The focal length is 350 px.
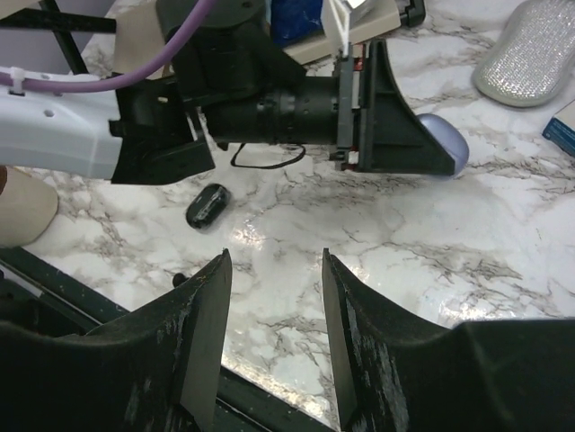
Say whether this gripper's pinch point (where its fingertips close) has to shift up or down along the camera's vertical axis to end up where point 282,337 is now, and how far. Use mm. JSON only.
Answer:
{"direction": "down", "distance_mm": 113}

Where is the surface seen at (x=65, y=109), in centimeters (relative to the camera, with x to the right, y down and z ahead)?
(-14.7, -7.1, 22.7)

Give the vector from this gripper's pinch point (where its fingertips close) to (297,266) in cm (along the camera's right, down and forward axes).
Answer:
(1.5, 3.7, 26.3)

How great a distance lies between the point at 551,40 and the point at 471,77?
8.5 cm

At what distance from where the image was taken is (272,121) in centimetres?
27.9

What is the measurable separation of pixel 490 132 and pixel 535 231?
122 millimetres

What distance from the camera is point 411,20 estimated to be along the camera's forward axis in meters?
0.46

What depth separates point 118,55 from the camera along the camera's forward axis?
0.61m

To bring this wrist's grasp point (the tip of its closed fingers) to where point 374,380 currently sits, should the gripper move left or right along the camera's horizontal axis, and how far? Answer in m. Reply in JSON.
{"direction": "right", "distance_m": 0.021}

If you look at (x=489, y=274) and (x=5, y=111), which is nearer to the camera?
(x=5, y=111)

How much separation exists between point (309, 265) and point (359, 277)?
0.06 m

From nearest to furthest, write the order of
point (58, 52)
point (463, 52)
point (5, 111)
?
point (5, 111), point (463, 52), point (58, 52)

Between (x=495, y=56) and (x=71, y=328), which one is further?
(x=71, y=328)

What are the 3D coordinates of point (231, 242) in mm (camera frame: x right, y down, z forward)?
(-74, 31, 448)

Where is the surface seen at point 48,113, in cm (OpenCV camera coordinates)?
(-15.5, -6.7, 22.5)

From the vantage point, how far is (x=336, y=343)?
4.37 inches

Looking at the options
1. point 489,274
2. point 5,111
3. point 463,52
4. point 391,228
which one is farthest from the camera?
point 463,52

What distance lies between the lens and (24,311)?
478mm

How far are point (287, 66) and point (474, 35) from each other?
0.33 meters

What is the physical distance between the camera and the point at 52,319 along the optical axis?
48.5 cm

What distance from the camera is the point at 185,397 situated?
8.5 centimetres

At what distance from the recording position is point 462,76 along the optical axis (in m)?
0.43

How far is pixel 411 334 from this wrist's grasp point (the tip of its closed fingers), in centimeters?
8.6

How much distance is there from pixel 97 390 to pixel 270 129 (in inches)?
9.85

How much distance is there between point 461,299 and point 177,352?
0.34 m

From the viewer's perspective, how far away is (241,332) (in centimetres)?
40.5

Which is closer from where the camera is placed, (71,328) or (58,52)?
(71,328)
